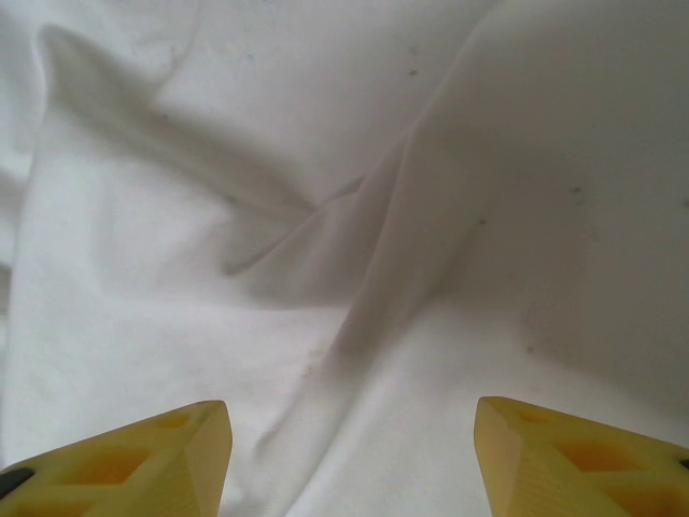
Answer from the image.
As far as I can tell, the spot at 104,75 is 17 cm from the camera.
Of the spot at 422,462 and the spot at 12,199, the camera is closer to the spot at 422,462.
Ranking the spot at 484,176 and the spot at 61,106 by depth, the farther comes out as the spot at 61,106.
